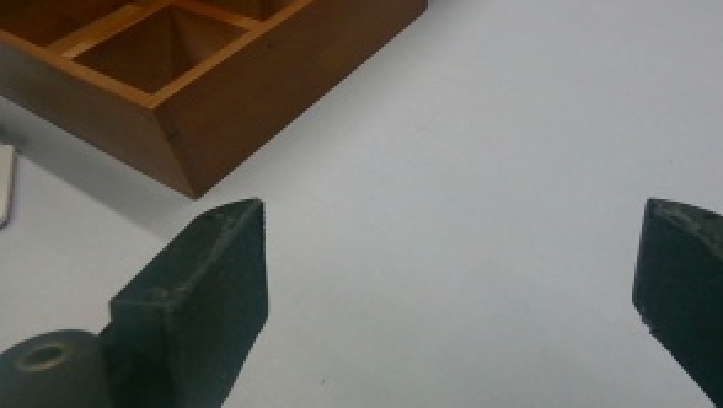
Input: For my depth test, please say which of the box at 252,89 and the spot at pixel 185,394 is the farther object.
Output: The box at 252,89
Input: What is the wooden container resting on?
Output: It is resting on a plain, pale white or grey surface.
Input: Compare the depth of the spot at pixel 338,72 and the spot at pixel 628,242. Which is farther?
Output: The spot at pixel 338,72
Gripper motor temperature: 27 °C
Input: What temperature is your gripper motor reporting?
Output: 27 °C
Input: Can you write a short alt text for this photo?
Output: A robot gripper's two dark fingers are open above a pale surface, with part of a brown wooden divided tray beyond them.
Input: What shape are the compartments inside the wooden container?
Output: The compartments look rectangular.
